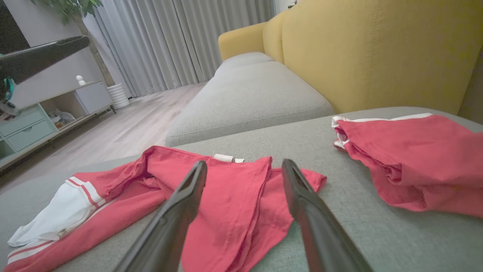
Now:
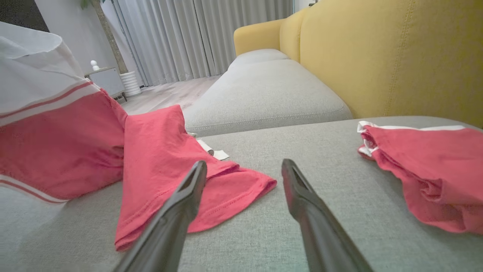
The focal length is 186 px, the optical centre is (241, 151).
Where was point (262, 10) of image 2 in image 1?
[244, 15]
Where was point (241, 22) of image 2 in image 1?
[225, 27]
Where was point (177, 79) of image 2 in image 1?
[165, 88]
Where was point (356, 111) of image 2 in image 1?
[338, 107]
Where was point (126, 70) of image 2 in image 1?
[113, 82]
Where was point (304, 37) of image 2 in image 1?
[286, 39]
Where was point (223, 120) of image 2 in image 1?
[211, 125]
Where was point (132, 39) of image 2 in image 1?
[117, 51]
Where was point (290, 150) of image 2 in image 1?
[272, 149]
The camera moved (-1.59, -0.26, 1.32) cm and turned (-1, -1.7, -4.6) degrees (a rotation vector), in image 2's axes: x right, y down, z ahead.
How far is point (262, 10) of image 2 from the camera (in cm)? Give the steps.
Match in image 1: (244, 15)
Lens distortion: small
Without the rotation = (244, 15) rotated by (1, 1.7, 4.6) degrees = (261, 11)
Shift in x = 261 - 262 = -1 px, too small to triangulate
Depth ≈ 295.5 cm
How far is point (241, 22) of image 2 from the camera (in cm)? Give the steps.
Match in image 1: (225, 27)
Lens distortion: small
Without the rotation = (225, 27) rotated by (1, 1.7, 4.6) degrees = (241, 22)
Shift in x = 241 - 241 = 0 px, too small to triangulate
Depth ≈ 305.6 cm
